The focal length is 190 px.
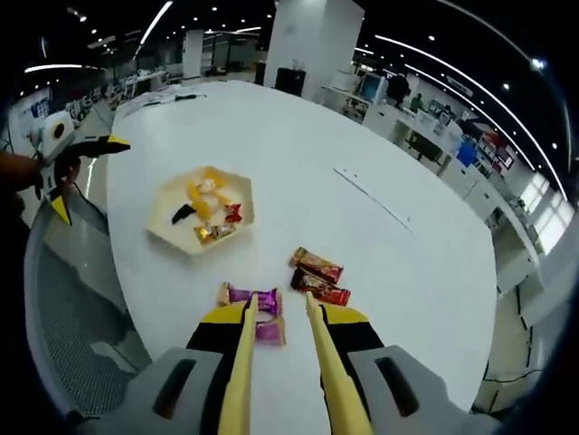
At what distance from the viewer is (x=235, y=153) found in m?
0.500

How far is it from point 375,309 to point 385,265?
0.100 metres

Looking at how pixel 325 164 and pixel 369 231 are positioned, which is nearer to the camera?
pixel 369 231

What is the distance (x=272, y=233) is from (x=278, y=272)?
0.077 meters

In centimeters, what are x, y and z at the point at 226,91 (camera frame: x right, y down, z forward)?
(-40.9, -88.8, 104.9)

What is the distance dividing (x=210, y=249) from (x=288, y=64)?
3.103 m

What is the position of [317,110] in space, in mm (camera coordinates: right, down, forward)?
(180, -651, 975)

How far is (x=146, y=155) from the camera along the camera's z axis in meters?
0.443

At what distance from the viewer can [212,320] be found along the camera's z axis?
0.265 feet

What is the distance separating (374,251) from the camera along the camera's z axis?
13.89 inches

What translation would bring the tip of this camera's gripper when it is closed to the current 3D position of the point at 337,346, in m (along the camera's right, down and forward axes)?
(0.009, -0.005, -0.065)

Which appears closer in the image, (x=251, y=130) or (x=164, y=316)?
(x=164, y=316)

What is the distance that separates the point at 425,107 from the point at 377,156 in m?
6.594

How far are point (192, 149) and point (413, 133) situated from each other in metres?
3.237

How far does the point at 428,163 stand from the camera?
2.665m

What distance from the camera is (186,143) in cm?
50.8

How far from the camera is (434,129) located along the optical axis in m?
1.491

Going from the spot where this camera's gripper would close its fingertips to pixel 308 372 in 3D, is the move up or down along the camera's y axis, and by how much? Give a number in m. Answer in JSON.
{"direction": "down", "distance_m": 0.147}

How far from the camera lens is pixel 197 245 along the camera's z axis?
0.290m

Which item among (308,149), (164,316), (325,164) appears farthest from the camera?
(308,149)

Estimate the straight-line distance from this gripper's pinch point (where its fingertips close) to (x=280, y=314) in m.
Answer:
0.134

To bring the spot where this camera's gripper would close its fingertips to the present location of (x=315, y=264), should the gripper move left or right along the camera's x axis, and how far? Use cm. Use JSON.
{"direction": "right", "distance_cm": 3.5}

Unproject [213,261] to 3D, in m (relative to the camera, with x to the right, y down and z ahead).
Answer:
(-0.115, 0.063, 0.284)

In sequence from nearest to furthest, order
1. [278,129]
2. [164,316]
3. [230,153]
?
1. [164,316]
2. [230,153]
3. [278,129]

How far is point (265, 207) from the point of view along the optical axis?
38.1 cm

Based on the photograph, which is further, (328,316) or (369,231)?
(369,231)

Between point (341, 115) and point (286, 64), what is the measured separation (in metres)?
2.177
